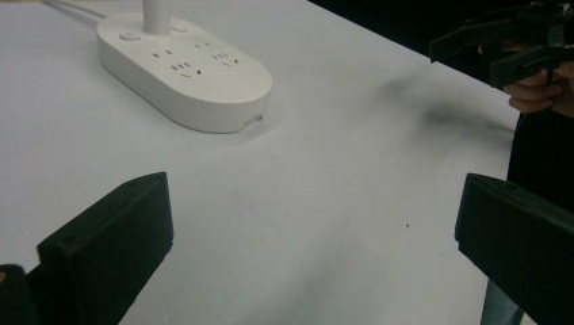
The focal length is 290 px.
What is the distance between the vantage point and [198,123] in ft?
0.752

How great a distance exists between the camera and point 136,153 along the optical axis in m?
0.203

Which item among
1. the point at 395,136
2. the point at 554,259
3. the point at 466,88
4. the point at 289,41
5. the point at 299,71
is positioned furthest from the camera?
the point at 466,88

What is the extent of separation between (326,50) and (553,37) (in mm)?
260

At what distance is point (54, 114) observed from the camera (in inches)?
8.31

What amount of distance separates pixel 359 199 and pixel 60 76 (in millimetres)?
265

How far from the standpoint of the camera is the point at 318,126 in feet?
0.937

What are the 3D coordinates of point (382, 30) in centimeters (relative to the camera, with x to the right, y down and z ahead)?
(20.4, -28.3, 62.6)

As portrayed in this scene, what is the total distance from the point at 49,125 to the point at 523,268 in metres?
0.263

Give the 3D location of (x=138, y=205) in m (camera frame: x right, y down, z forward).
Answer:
(-0.036, 0.010, 0.071)

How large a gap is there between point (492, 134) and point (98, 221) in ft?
1.420

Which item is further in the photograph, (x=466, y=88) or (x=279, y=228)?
(x=466, y=88)

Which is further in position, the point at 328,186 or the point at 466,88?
the point at 466,88

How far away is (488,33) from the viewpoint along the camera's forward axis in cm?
30.5

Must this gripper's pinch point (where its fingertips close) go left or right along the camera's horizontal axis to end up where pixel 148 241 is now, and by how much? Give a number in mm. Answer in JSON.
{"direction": "left", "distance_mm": 45}

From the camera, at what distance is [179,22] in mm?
303

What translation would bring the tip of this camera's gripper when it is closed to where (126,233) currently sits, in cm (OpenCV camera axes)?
(-4.6, 0.9, -4.7)

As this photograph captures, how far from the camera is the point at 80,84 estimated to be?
0.241 m

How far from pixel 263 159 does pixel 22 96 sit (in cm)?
18.3

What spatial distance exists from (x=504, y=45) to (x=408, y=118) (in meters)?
0.121

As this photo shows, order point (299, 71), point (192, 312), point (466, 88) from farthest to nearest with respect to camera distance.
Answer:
point (466, 88)
point (299, 71)
point (192, 312)

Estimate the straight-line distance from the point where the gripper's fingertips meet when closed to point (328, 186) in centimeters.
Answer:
11.7

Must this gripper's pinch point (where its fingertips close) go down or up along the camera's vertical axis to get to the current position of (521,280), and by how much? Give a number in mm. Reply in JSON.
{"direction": "down", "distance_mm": 20}

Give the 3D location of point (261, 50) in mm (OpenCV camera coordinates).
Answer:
(-32, -144, 378)

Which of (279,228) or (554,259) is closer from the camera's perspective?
(554,259)

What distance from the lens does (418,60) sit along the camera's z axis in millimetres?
514

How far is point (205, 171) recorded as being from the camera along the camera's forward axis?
8.18 inches
